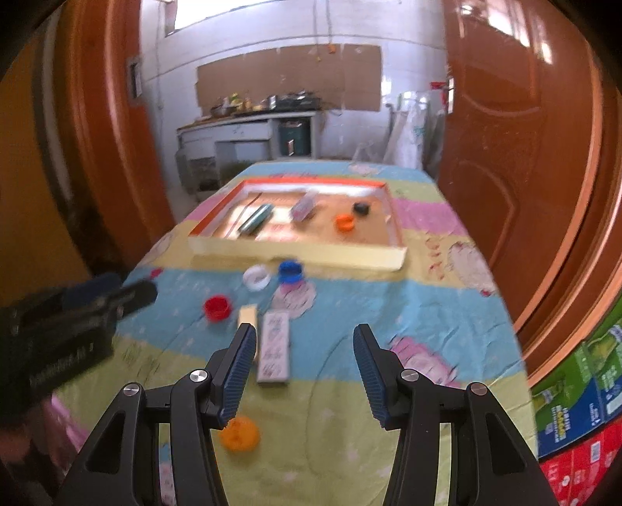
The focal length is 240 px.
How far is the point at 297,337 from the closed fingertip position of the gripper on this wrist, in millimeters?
100

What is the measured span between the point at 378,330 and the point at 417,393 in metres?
0.164

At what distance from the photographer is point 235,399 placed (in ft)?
0.254

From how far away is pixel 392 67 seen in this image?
1.441 meters

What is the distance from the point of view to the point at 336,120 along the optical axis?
1.817 meters

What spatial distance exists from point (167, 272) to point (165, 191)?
17.9 centimetres

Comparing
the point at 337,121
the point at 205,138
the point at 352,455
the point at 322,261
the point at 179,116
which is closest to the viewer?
the point at 352,455

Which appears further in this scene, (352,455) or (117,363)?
(117,363)

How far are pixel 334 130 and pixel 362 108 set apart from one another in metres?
0.339

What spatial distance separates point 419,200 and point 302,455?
0.487m

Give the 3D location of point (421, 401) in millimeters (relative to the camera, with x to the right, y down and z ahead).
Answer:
(36, 42, 60)

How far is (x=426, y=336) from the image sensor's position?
211 mm

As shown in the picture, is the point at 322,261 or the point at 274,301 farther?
the point at 322,261

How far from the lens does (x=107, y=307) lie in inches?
3.78

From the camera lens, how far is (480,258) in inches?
11.89

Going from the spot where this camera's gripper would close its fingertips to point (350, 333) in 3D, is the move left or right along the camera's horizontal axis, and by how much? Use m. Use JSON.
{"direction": "right", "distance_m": 0.042}

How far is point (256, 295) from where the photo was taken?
26.8 cm

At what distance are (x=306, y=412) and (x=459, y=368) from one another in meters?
0.148

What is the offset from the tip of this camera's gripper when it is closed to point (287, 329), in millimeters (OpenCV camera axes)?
(-19, 23, 90)

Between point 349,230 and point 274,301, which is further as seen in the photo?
point 349,230

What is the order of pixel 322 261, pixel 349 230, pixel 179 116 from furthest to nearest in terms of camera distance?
pixel 179 116, pixel 349 230, pixel 322 261

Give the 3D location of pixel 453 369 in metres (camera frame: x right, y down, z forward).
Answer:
(0.138, 0.097, 0.180)

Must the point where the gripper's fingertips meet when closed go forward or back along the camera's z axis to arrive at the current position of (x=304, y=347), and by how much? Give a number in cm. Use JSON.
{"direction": "forward", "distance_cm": 8.5}

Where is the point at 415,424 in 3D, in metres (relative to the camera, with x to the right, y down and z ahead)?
(0.031, 0.044, 0.052)

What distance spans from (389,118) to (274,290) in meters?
2.130

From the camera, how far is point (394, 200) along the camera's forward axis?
17.80 inches

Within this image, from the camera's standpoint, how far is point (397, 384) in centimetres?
7.1
